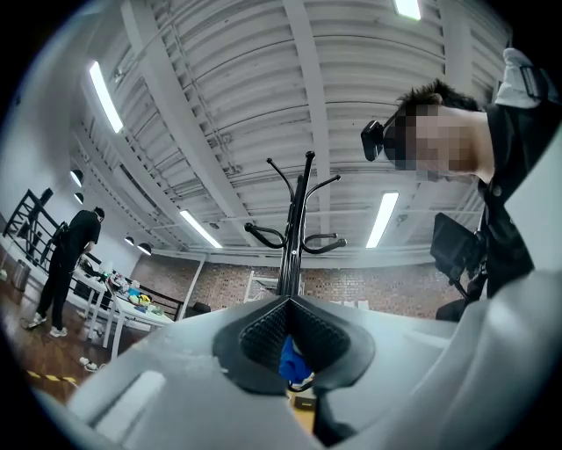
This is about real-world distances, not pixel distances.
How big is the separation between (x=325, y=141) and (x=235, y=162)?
1319 mm

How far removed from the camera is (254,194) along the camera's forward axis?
7.437 ft

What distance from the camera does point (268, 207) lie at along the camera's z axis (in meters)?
2.494

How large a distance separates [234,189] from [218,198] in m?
0.371

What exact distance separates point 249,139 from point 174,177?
1817 mm

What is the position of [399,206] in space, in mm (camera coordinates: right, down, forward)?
(2024, -434, 1956)

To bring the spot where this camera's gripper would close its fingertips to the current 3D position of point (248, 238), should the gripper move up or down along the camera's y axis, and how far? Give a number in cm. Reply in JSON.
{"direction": "down", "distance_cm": 13.3}

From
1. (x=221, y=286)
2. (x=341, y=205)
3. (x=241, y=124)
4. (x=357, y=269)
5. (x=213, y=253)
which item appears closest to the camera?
(x=241, y=124)

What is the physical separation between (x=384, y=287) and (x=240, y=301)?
3.205 m

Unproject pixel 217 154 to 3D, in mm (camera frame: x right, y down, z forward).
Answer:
(-1050, -1147, 1709)

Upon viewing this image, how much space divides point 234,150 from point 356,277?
3.245 m

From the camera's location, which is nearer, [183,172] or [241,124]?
[241,124]

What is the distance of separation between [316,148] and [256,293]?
293.4 cm

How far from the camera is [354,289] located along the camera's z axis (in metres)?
2.448

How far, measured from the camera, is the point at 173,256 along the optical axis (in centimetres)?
402.7

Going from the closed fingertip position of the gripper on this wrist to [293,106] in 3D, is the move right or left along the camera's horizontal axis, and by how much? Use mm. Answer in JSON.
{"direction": "right", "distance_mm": 69}

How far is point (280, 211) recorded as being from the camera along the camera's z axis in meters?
2.520

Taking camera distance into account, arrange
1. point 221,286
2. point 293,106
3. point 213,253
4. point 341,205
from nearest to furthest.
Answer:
1. point 293,106
2. point 341,205
3. point 221,286
4. point 213,253

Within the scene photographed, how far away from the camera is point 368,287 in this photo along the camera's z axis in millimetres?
2386

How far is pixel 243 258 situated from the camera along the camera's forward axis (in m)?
3.507

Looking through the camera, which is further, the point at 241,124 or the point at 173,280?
the point at 173,280

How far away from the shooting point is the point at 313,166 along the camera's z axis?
5.663 feet

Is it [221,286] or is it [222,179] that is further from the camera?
[221,286]

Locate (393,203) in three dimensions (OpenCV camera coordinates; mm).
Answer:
(1237, -309, 1277)

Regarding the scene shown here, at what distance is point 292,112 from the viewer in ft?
4.021

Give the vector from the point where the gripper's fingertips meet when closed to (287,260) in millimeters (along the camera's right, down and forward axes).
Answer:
(-6, 22, 212)

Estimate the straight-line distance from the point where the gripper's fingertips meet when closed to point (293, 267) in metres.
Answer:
0.202
